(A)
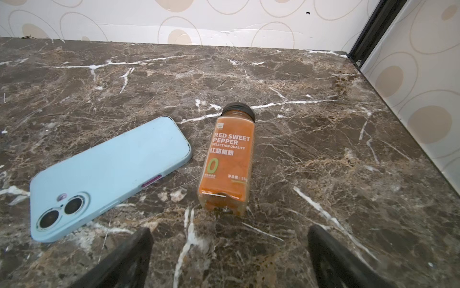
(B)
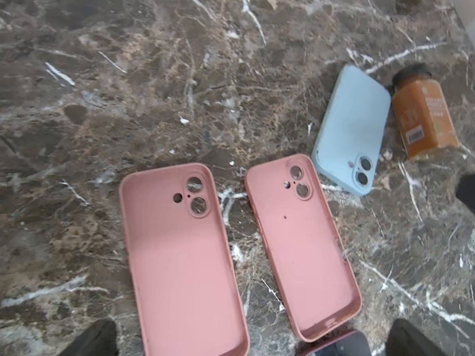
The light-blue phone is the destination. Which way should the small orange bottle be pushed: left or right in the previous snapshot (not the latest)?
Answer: left
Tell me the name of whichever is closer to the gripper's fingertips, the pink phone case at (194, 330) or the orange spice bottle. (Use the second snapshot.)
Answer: pink phone case
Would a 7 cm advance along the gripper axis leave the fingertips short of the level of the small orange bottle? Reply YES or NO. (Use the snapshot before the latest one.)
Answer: NO
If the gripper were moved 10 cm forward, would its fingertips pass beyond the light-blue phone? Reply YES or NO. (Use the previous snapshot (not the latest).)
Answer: YES
